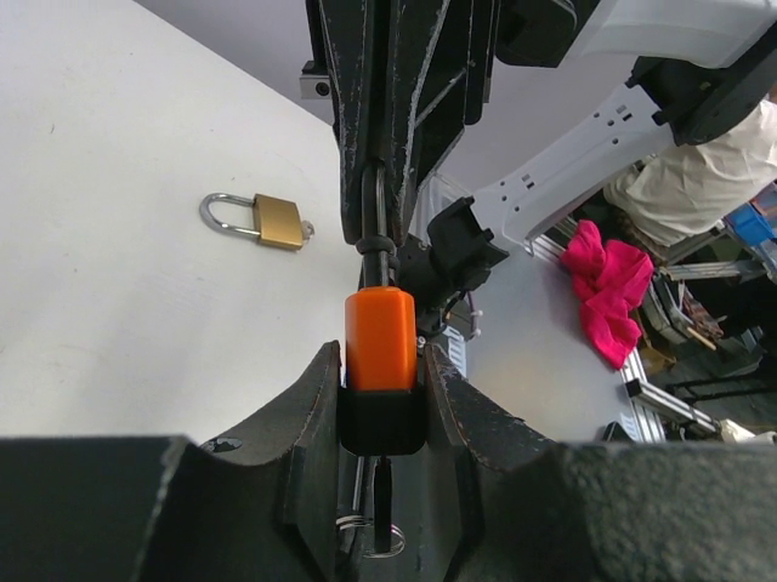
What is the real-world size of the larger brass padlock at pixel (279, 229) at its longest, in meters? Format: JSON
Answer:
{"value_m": 0.13}
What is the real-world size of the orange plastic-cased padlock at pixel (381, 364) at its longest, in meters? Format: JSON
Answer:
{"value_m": 0.03}
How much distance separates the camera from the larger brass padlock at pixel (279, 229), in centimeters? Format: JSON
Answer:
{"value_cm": 53}
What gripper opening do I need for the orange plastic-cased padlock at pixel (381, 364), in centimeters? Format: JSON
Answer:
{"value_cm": 2}
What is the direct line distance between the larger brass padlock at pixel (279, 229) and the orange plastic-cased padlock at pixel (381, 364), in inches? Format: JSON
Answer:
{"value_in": 17}
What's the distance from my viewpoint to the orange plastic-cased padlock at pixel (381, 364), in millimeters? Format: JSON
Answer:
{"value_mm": 121}
